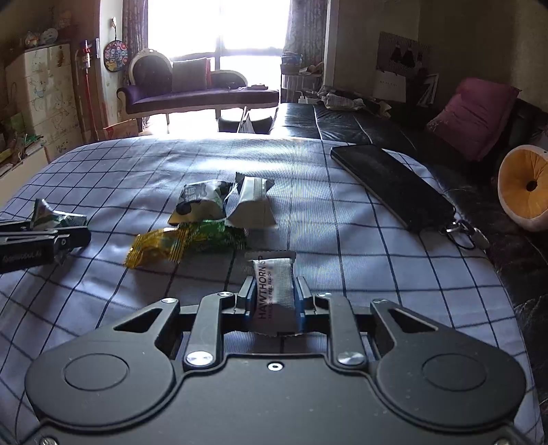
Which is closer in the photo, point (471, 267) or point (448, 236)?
point (471, 267)

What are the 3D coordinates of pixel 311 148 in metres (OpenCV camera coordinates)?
(0.051, -0.101, 0.335)

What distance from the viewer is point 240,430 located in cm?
3.5

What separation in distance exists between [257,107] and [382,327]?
245.5 cm

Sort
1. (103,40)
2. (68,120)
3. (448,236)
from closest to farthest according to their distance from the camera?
(448,236) → (103,40) → (68,120)

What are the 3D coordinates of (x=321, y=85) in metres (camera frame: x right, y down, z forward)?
(0.395, -1.137, 1.895)

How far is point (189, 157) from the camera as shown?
30.5cm

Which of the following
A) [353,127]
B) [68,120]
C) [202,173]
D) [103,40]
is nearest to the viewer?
[202,173]

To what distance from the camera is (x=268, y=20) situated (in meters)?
2.059

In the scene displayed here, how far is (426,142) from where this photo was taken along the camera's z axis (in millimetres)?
1172

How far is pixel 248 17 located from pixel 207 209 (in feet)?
9.332

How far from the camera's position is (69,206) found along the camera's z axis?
0.231 m

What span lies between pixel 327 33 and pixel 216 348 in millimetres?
2162

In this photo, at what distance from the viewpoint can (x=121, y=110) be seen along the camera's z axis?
205.0 centimetres

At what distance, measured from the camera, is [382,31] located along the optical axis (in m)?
1.511

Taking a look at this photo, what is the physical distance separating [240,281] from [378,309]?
10.9cm

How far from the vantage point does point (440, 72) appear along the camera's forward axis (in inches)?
60.32

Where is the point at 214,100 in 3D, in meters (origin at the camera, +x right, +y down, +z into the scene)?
(-0.557, -1.145, 2.170)

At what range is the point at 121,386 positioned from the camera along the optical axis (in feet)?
0.132

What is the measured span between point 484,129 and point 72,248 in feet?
5.580

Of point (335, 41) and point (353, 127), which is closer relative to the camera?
point (353, 127)

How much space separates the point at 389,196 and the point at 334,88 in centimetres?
180.3

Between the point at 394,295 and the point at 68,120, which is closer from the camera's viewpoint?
the point at 394,295
